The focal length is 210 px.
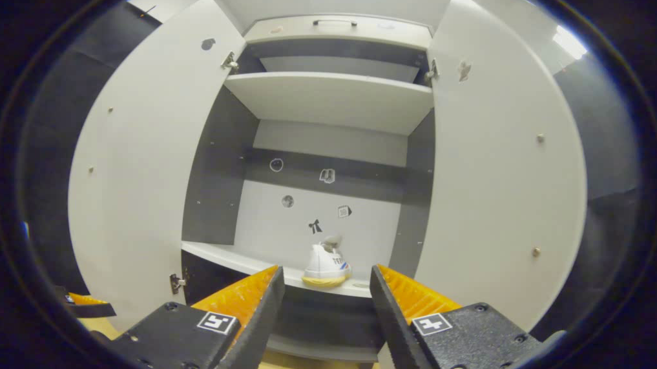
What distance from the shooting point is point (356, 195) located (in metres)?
0.598

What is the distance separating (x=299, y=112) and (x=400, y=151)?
1.088ft

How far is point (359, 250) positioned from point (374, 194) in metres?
0.191

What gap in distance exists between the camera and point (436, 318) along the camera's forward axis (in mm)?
62

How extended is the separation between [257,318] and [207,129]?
0.449 meters

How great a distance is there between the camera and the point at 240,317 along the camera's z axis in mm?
74

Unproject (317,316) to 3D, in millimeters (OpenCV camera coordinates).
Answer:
(-29, 410, 459)

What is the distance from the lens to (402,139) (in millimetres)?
611

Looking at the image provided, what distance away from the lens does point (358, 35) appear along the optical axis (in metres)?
0.374

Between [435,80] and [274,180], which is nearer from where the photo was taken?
[435,80]

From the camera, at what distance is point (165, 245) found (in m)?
0.289

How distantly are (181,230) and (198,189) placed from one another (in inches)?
4.44

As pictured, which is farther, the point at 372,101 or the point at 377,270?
the point at 372,101

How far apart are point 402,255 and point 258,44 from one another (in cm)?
72.4

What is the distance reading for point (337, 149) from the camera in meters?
0.628

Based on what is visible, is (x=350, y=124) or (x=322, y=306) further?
(x=350, y=124)

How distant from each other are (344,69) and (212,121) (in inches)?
15.97

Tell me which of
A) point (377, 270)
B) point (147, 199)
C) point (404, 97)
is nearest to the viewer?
point (377, 270)

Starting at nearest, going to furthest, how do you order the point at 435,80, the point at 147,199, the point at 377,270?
1. the point at 377,270
2. the point at 147,199
3. the point at 435,80

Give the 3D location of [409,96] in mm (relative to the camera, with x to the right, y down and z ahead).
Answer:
(176, -218, 389)

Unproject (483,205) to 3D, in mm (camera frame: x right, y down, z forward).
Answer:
(171, 25, 181)

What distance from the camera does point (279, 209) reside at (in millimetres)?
612

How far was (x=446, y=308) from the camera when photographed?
2.92 inches
